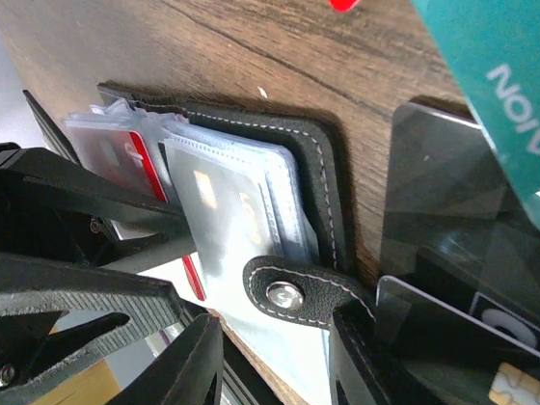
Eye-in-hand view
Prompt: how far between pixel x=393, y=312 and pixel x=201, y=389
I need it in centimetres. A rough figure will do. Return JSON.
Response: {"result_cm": 4}

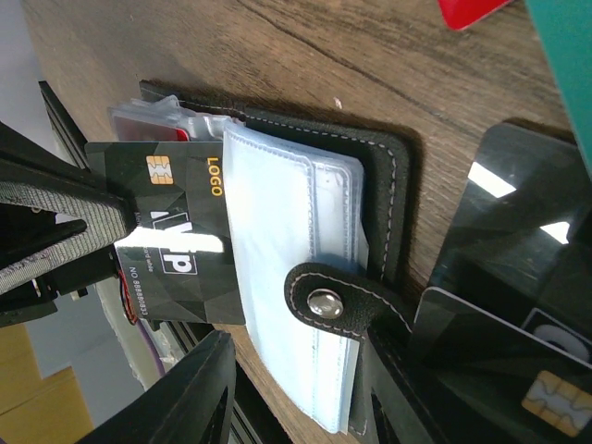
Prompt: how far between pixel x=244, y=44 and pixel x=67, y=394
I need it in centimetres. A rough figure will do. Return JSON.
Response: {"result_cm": 389}

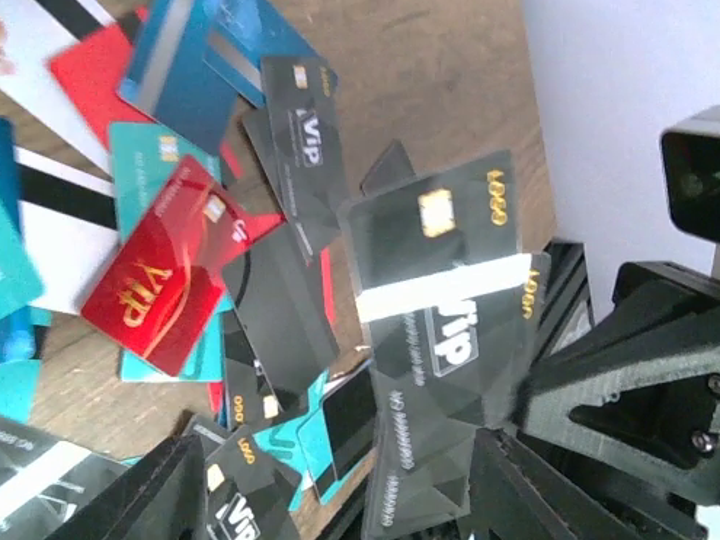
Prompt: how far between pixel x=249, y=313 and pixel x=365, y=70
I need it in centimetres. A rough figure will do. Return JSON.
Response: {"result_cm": 17}

